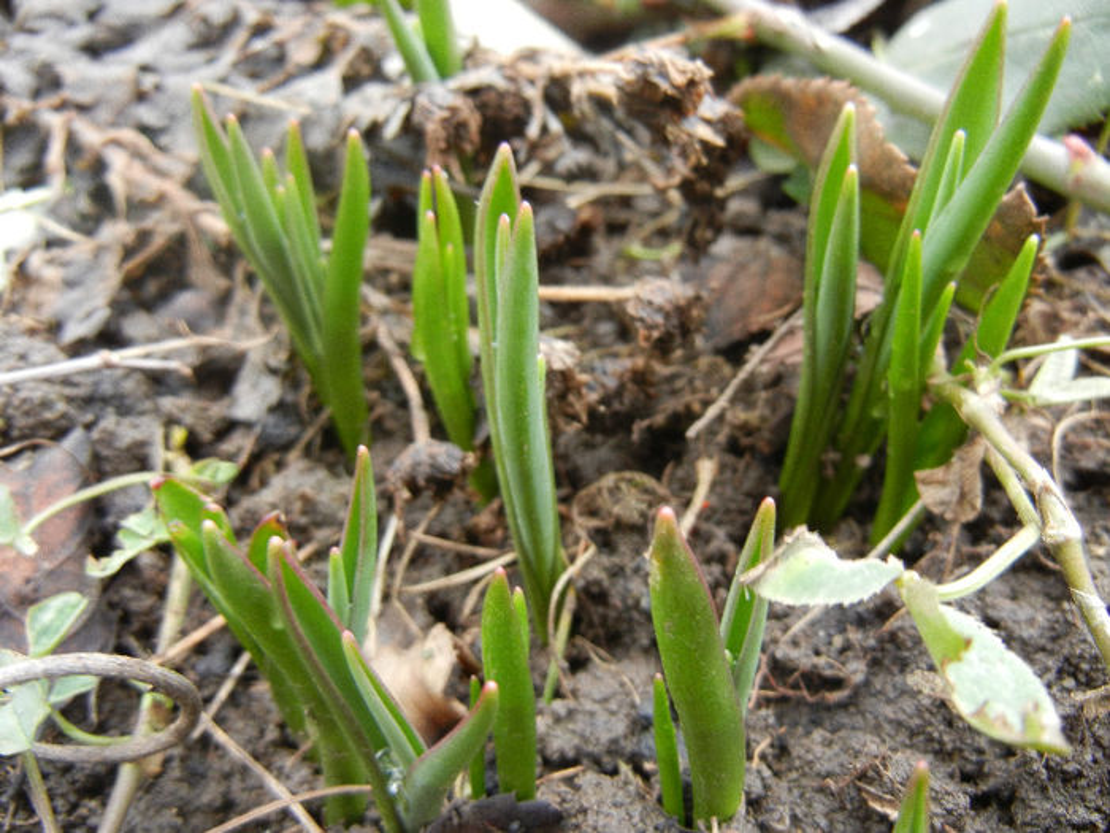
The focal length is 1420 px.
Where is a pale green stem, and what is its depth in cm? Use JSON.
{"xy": [991, 565], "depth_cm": 17.5}
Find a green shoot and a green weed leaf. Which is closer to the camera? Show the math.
Green shoot: pixel (517, 378), depth ≈ 18.8 cm
Green weed leaf: pixel (698, 673), depth ≈ 16.7 cm
Depths: 16.7 < 18.8
Closer: green weed leaf
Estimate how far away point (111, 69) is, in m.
0.297
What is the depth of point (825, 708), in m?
0.209
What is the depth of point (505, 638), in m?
0.177
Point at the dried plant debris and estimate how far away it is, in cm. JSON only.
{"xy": [877, 164], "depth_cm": 23.8}
